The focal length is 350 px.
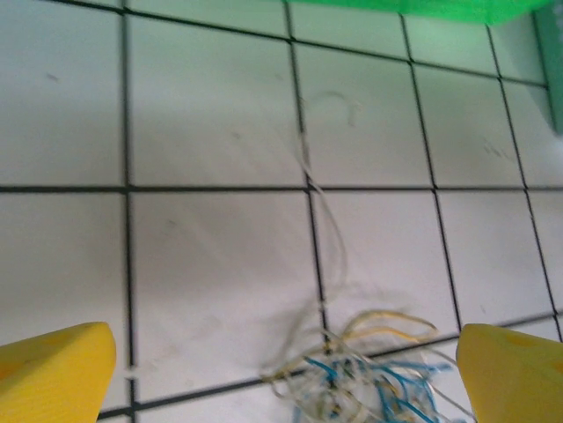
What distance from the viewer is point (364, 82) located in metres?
0.24

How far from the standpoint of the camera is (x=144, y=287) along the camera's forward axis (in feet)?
0.54

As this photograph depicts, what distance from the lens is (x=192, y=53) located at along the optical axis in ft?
0.65

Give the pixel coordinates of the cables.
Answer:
(369, 374)

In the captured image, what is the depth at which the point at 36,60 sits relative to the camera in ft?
0.55

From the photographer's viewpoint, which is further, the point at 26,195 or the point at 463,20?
the point at 463,20

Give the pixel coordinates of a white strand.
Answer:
[336,226]

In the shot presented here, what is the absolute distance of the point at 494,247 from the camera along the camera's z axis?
25.6cm

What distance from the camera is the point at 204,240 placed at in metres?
0.18

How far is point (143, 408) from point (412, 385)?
0.15m

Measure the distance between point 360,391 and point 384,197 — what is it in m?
0.12

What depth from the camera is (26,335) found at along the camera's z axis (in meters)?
0.14

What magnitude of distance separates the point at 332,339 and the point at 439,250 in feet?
0.33

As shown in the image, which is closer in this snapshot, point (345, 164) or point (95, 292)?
point (95, 292)

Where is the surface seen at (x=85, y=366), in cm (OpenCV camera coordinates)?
(-4.6, 3.6, 8.1)

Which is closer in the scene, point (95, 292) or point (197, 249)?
point (95, 292)

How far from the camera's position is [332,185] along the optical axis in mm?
214

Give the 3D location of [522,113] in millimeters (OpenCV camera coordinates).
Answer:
(212, -88, 301)
